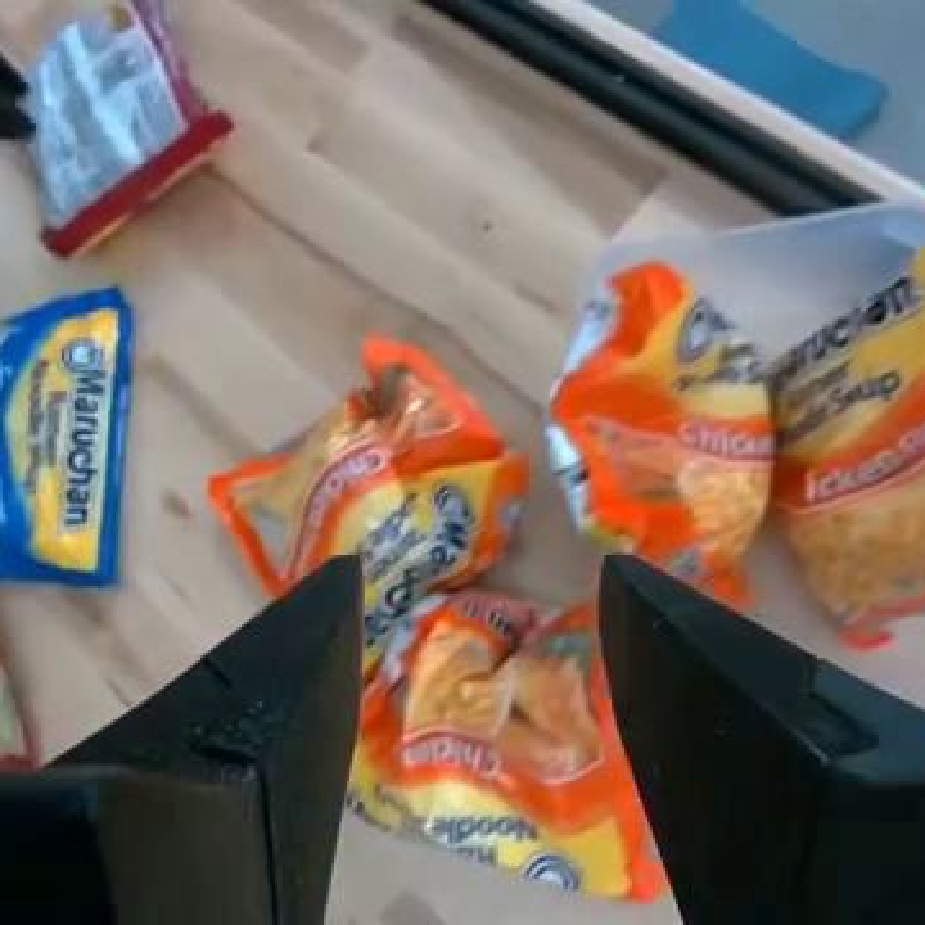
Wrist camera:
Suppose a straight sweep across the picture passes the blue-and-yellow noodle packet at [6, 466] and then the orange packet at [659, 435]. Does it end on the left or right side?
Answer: Right.
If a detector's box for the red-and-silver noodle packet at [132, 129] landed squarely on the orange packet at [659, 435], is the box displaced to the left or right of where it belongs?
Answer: Right.
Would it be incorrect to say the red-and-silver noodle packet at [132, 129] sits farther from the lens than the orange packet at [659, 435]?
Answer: No.
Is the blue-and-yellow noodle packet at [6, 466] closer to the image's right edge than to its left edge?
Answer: No.
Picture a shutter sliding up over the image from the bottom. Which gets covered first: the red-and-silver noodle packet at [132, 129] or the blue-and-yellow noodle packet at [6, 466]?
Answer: The blue-and-yellow noodle packet.
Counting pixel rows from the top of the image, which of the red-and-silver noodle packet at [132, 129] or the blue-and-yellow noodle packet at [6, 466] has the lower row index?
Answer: The red-and-silver noodle packet.
